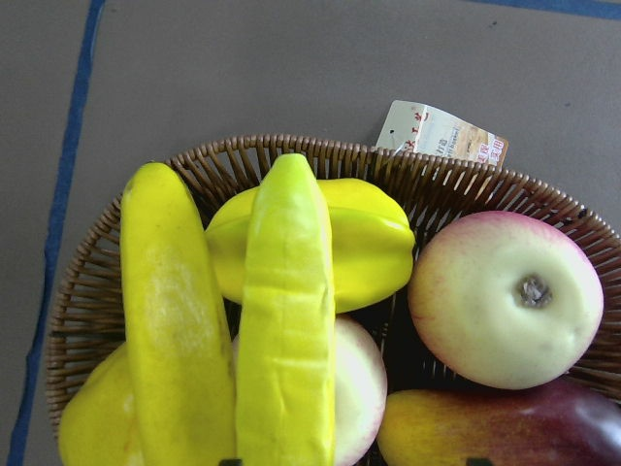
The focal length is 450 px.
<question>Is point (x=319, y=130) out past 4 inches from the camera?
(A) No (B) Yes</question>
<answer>B</answer>
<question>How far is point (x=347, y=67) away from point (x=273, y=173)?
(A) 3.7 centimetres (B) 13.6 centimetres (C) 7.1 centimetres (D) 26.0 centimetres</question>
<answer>B</answer>
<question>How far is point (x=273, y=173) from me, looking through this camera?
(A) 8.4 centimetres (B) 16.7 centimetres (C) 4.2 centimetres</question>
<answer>B</answer>
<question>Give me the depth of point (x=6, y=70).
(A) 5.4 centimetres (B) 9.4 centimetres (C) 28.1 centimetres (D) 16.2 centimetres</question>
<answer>C</answer>
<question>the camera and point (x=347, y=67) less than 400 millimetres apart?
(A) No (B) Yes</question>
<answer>B</answer>
